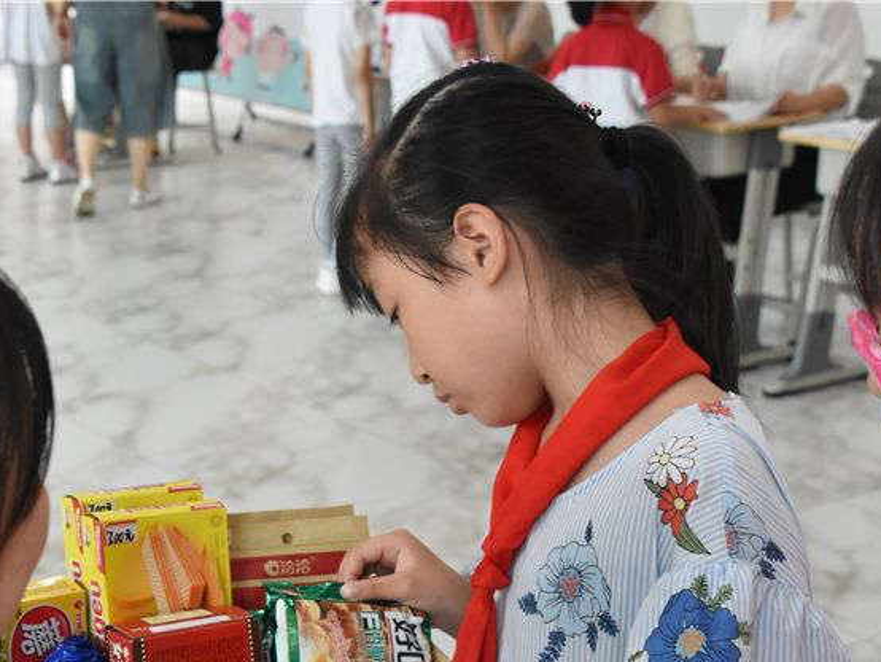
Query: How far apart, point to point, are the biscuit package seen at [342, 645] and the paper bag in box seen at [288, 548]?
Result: 0.10 metres.
